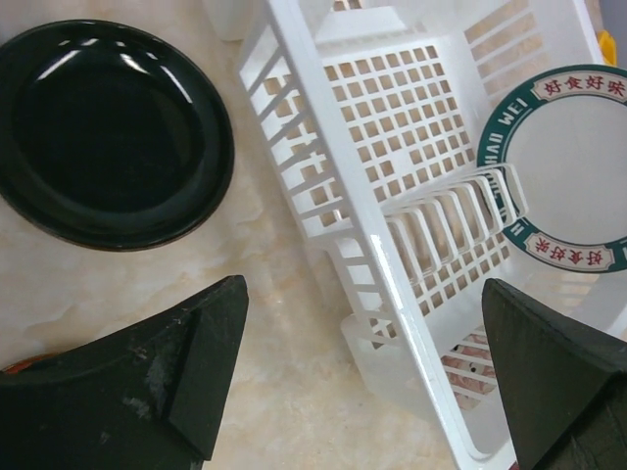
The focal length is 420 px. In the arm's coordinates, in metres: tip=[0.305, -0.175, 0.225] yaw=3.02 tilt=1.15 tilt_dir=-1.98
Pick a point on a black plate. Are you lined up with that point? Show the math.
Black plate: pixel (102, 137)
Going straight down, the gripper lands at: (216, 305)
Offset right in the image: about -0.087 m
Offset up in the image: about 0.108 m
Image right, in the arm's axes = (cos(yaw), sin(yaw)) = (cos(3.02), sin(3.02)) = (-0.993, 0.121)
Image up, in the arm's axes = (-sin(yaw), cos(yaw)) = (-0.121, -0.993)
Move = offset right * image right + offset up * image up = -0.087 * (-0.993, 0.121) + 0.108 * (-0.121, -0.993) = (0.073, -0.118) m
Target = tip + move = (0.305, -0.175) + (0.073, -0.118) = (0.378, -0.293) m
Distance to move = sqrt(0.073^2 + (-0.118)^2) = 0.139 m
Lined up (within 0.02 m)? 0.139 >= 0.02, so no
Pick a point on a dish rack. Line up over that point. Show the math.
Dish rack: pixel (376, 82)
Going straight down, the gripper lands at: (216, 305)
Offset right in the image: about 0.134 m
Offset up in the image: about 0.217 m
Image right, in the arm's axes = (cos(yaw), sin(yaw)) = (cos(3.02), sin(3.02)) = (-0.993, 0.121)
Image up, in the arm's axes = (-sin(yaw), cos(yaw)) = (-0.121, -0.993)
Move = offset right * image right + offset up * image up = 0.134 * (-0.993, 0.121) + 0.217 * (-0.121, -0.993) = (-0.159, -0.199) m
Target = tip + move = (0.305, -0.175) + (-0.159, -0.199) = (0.146, -0.374) m
Distance to move = sqrt((-0.159)^2 + (-0.199)^2) = 0.255 m
Lined up to begin with (within 0.02 m)? 0.255 >= 0.02, so no
